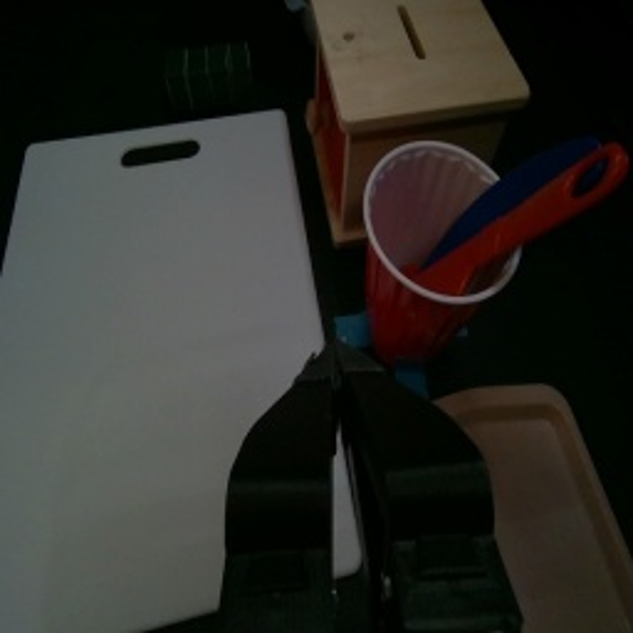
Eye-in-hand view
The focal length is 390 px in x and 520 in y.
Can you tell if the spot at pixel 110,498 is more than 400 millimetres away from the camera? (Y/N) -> N.
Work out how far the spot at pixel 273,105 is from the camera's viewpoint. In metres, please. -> Around 0.429 metres.
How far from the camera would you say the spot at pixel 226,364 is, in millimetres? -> Around 298 millimetres.
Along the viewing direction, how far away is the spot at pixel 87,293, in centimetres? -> Around 32.4 centimetres.
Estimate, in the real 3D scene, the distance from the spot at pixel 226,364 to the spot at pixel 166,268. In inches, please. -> Around 3.6 inches.
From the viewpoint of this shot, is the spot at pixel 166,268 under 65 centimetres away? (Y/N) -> Y.
